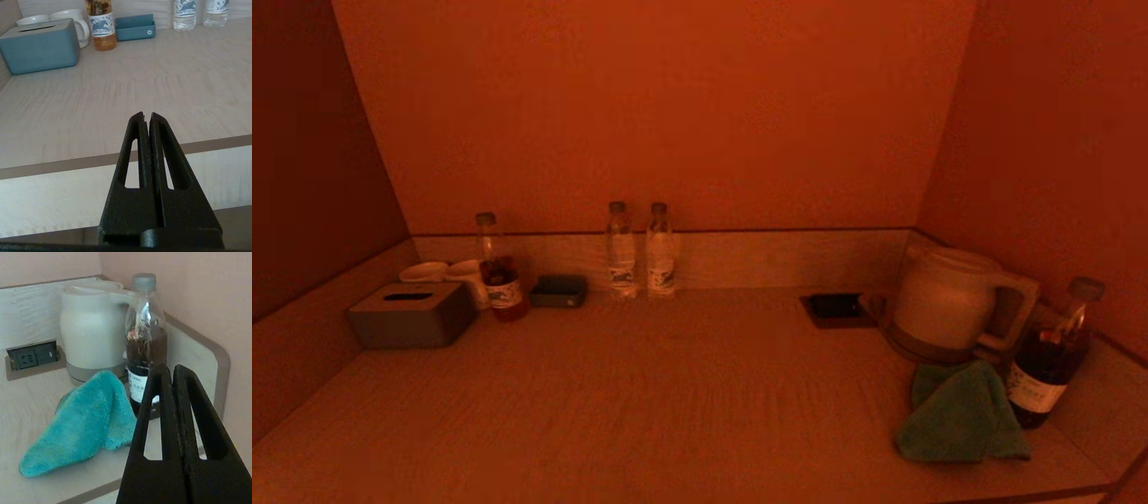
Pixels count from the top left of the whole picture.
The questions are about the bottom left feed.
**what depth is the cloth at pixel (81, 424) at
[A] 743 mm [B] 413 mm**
B

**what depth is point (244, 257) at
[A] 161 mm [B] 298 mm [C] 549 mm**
B

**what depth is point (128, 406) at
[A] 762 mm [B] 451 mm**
B

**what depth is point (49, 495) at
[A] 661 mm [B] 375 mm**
B

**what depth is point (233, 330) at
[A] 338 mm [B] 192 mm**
A

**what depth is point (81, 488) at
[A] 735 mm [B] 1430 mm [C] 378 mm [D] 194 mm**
C

